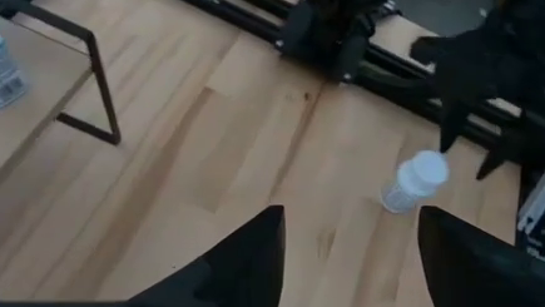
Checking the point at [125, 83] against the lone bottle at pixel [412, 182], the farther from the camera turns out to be the point at [125, 83].
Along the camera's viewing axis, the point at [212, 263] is 0.07 metres out.
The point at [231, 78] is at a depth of 0.57 metres.
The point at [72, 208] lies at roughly 0.45 metres from the camera.
